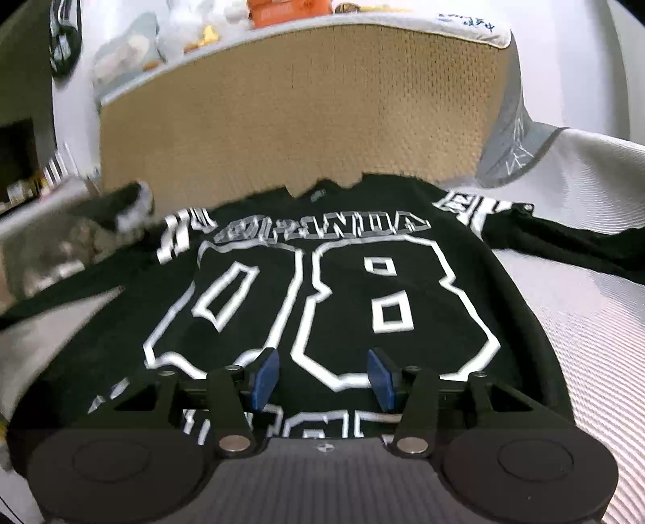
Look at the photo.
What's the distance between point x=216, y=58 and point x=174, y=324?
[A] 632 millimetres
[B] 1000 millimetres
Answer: A
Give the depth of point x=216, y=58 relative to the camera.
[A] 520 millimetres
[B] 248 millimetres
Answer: A
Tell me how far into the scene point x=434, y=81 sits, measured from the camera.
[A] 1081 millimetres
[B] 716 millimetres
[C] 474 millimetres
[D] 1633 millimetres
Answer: C
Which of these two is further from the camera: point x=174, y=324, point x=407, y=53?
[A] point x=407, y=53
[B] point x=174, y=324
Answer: A
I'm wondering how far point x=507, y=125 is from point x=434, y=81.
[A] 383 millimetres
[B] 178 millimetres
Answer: B
